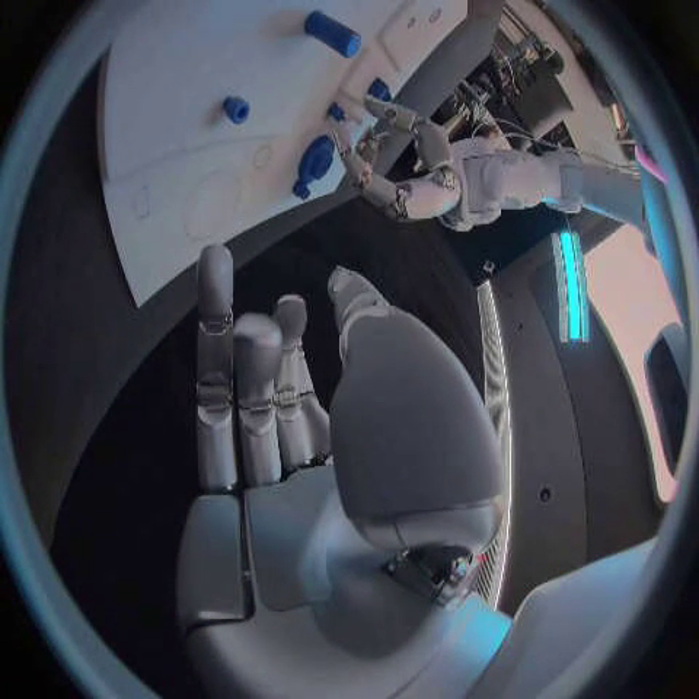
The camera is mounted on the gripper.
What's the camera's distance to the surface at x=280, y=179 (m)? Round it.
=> 0.20 m
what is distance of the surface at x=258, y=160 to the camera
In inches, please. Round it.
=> 6 in
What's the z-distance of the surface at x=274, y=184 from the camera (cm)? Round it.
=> 20 cm
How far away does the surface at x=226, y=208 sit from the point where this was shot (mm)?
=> 162 mm
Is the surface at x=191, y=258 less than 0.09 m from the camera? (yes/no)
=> No
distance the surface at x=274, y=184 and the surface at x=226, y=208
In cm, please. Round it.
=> 7 cm
